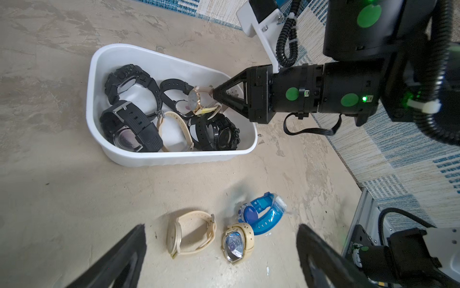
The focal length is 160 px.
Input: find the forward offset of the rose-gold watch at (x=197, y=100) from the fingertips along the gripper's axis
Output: Estimated 191 mm.
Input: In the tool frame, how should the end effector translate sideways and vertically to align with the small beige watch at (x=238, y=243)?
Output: You'd move 22 mm to the right and 131 mm down.
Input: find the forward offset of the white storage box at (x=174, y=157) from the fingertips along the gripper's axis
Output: Estimated 99 mm.
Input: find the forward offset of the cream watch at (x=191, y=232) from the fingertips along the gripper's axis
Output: Estimated 81 mm.
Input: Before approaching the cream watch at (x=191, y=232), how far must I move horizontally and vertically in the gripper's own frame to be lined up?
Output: The sideways and vertical offset from the gripper's axis to the cream watch at (x=191, y=232) is 43 mm to the left and 119 mm down.
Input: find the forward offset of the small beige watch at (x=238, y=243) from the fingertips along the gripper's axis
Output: Estimated 76 mm.
